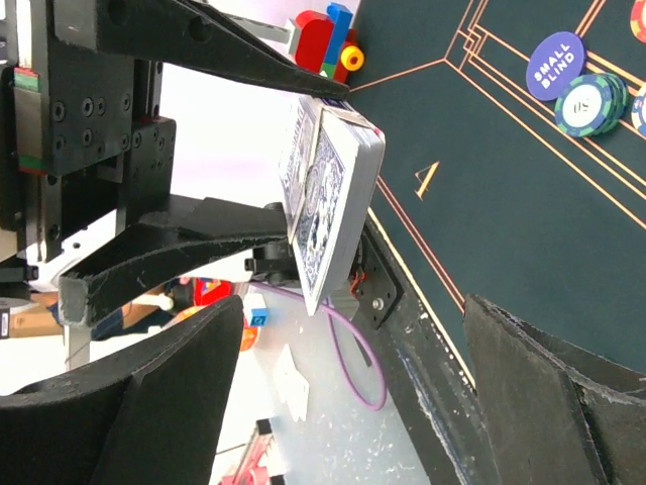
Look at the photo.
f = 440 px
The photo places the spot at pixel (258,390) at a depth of 91 cm.
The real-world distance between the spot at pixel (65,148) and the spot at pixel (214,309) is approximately 7 cm.
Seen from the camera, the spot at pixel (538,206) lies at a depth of 32 cm.
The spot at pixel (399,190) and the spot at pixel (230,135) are 36 cm apart.
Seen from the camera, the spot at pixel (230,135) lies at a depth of 73 cm.
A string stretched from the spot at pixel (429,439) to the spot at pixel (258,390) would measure 55 cm.
